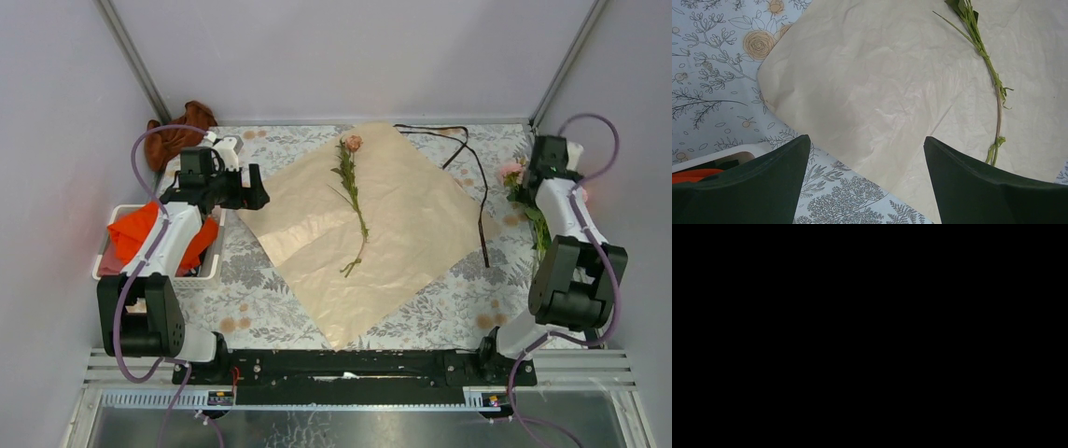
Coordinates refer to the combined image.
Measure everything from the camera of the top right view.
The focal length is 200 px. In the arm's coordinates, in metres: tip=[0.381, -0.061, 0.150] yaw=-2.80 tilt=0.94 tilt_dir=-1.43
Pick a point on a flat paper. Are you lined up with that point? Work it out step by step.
Flat paper: at (872, 84)
Spot straight below the gripper: (846, 131)
Error right in the picture ≈ 0.041 m
Error up in the picture ≈ 0.068 m
Picture right, in the arm's axes = (cos(yaw), sin(yaw)) = (cos(-2.80), sin(-2.80)) = (-0.942, -0.335)
Picture up, in the arm's axes = (-sin(yaw), cos(yaw)) = (0.335, -0.942)
Move = error right × picture right + error up × picture up = 0.041 × (-0.942, -0.335) + 0.068 × (0.335, -0.942) = (-0.016, -0.078) m
Target = tip + move = (0.381, -0.061) + (-0.016, -0.078) = (0.365, -0.139) m
Length of the move = √((-0.016)² + (-0.078)²) = 0.080 m
Lined up (within 0.02 m)? 0.080 ≥ 0.02, so no
